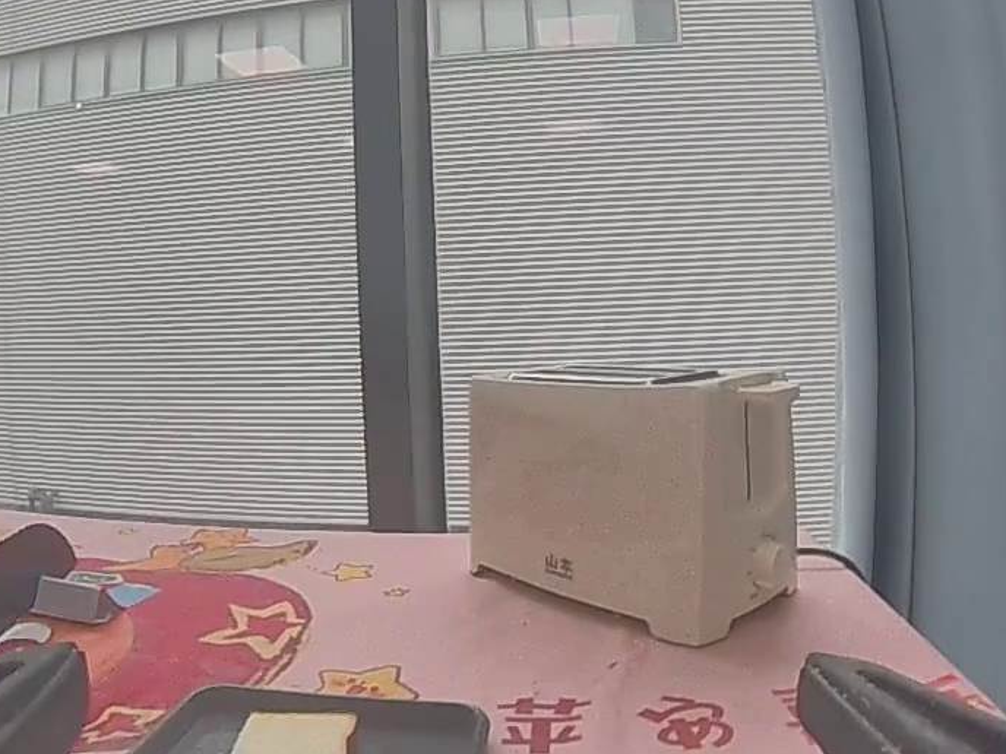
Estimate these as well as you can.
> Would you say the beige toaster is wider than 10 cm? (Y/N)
Y
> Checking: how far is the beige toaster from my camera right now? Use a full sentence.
The camera is separated from the beige toaster by 44.7 cm.
